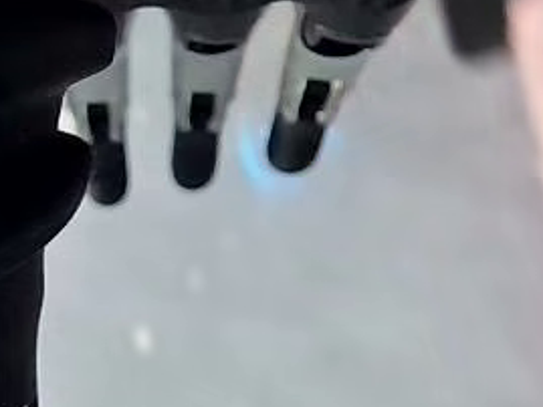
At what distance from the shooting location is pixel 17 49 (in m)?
0.050

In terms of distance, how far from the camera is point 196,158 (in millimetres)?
186

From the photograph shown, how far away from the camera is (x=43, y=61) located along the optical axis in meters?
0.054

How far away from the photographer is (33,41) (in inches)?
2.04

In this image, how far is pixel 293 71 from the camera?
13.7 cm

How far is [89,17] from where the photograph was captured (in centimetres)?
5.9

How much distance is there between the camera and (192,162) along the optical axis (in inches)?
7.38

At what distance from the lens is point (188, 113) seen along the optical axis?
0.548 ft

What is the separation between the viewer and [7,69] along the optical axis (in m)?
0.050
